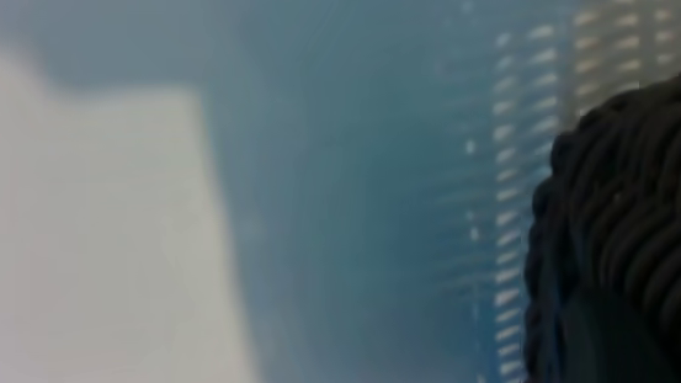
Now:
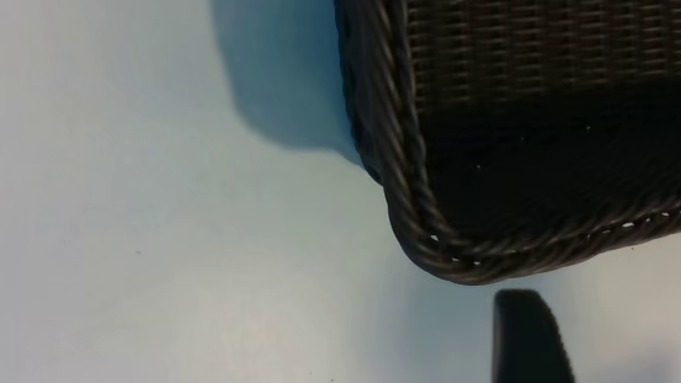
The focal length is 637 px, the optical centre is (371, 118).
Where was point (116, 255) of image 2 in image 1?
out of view
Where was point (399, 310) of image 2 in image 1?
out of view
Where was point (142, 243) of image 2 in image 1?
out of view
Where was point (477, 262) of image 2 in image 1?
out of view
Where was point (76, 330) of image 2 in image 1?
out of view
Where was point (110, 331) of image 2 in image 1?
out of view
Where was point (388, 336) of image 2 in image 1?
out of view
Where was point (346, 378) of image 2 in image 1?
out of view
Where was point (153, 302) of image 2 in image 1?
out of view
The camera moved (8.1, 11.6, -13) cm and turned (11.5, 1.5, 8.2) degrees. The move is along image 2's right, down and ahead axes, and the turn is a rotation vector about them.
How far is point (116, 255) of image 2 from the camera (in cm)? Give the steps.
In image 1: out of view, so can't triangulate
Depth: about 17.1 cm
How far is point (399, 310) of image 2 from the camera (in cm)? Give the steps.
In image 1: out of view, so can't triangulate
Depth: about 21.1 cm
